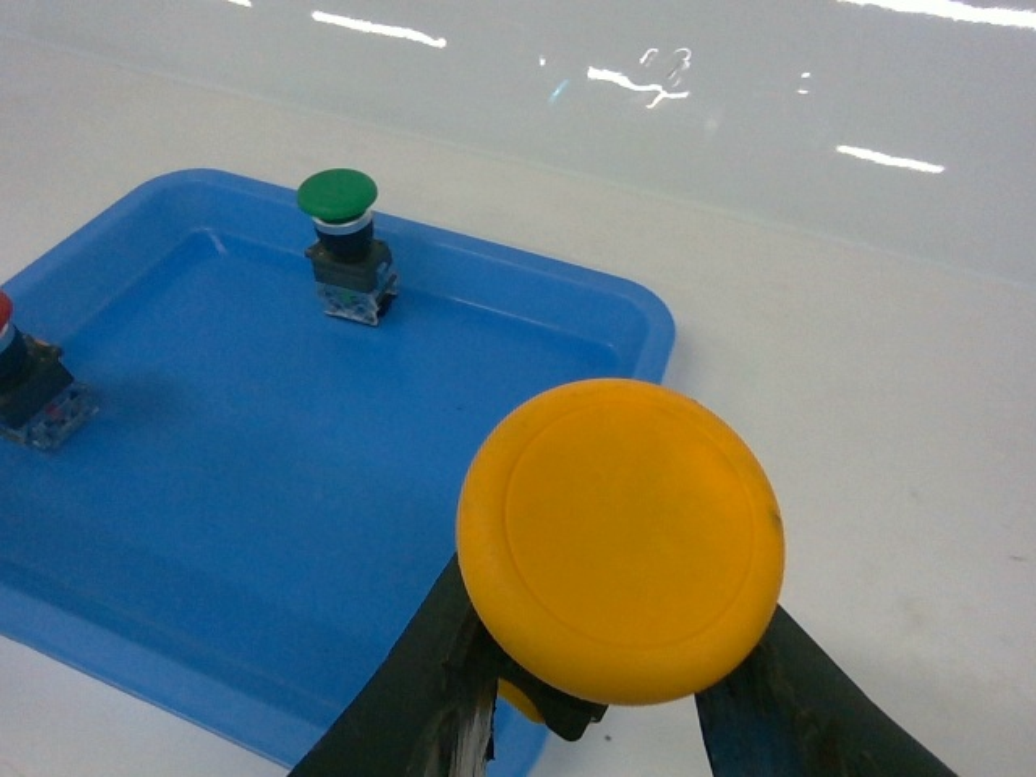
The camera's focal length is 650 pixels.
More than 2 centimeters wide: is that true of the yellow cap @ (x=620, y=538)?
yep
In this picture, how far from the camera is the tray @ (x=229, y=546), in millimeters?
272
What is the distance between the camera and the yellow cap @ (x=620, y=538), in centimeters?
7.1
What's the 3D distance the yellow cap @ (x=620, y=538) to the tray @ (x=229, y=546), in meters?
0.247
